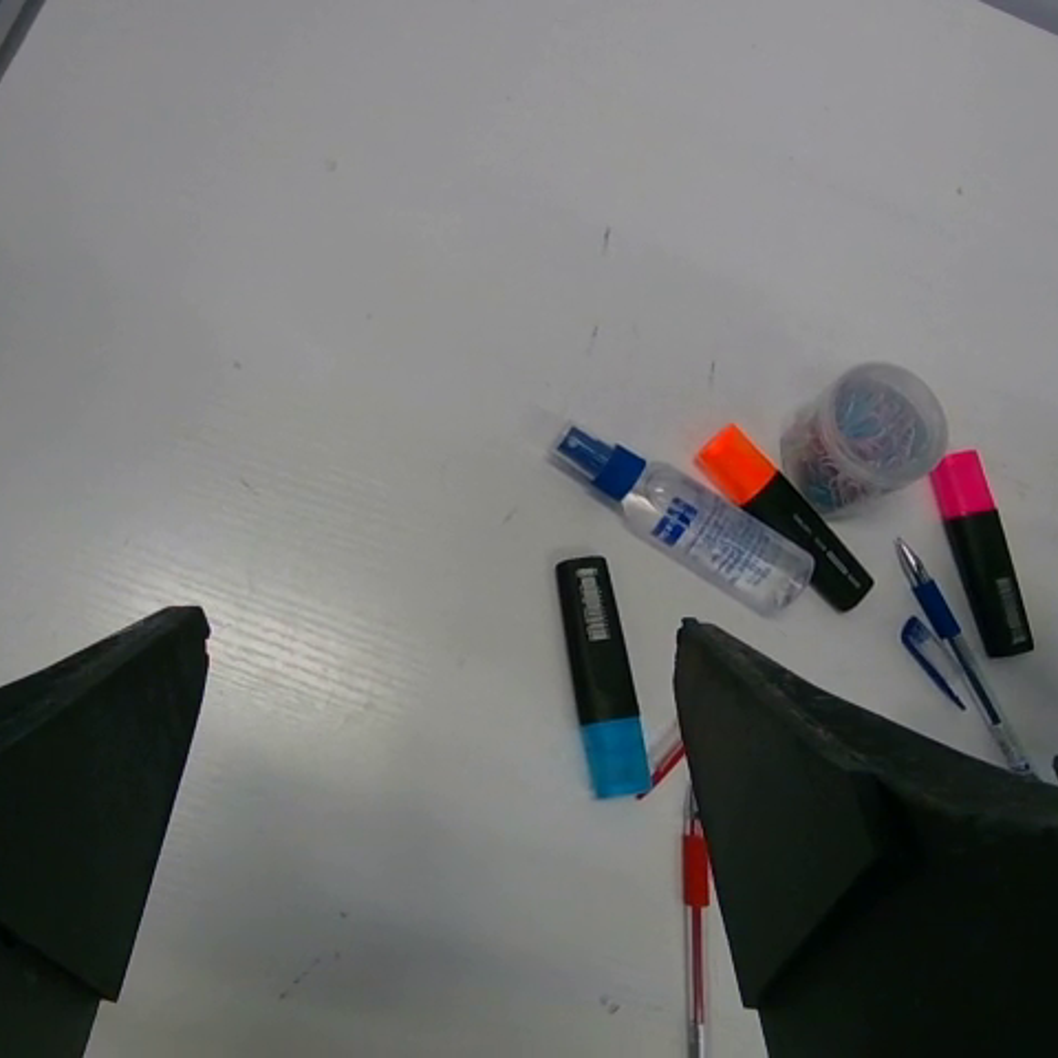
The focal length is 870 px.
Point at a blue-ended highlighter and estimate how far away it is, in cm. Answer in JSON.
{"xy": [596, 673], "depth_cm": 37.3}
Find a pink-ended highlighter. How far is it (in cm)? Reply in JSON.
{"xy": [981, 554], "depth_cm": 42.5}
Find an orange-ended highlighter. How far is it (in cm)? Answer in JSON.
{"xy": [783, 519], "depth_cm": 40.9}
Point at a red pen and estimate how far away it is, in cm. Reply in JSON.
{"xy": [695, 929], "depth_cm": 37.1}
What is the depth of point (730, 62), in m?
0.483
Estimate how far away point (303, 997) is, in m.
0.338
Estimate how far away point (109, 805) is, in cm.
11.2
